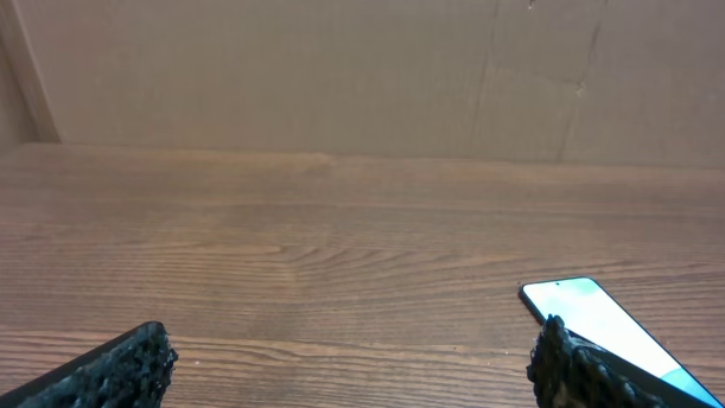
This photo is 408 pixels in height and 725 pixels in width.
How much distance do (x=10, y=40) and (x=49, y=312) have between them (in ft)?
1.536

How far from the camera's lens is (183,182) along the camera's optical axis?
51.9 cm

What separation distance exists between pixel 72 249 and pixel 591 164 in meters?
0.706

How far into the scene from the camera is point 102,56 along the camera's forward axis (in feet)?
1.819

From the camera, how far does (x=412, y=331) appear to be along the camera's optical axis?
30.8 cm

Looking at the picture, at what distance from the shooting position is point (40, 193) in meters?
0.480

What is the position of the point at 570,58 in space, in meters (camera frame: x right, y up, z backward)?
(0.294, 0.206, -0.547)

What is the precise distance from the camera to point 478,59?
551 mm

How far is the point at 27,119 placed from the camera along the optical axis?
0.603 metres

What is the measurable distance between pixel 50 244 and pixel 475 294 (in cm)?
42.9

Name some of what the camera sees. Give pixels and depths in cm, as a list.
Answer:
- brown cardboard wall [334, 64]: 55.7 cm

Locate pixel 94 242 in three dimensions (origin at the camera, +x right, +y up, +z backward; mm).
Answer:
(-281, -40, -398)

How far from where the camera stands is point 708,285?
1.210ft

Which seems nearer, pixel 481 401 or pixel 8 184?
pixel 481 401

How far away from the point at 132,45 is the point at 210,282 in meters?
0.407

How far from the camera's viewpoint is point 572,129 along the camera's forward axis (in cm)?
59.5

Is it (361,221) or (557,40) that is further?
(557,40)
